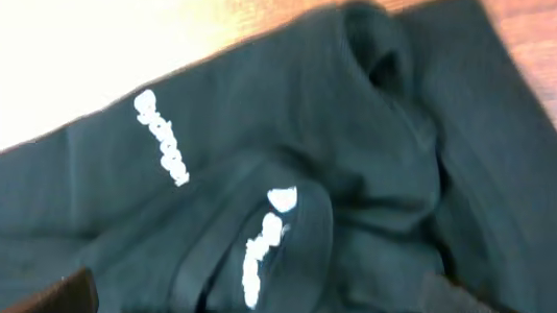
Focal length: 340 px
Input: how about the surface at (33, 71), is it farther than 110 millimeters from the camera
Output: Yes.
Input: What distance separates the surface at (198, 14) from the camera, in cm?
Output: 21.1 centimeters.
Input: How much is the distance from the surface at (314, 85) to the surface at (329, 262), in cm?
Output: 9.4 centimeters.
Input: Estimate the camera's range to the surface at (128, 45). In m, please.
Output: 0.225 meters.
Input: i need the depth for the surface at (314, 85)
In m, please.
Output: 0.184 meters.
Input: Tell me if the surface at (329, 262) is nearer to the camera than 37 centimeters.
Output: Yes.
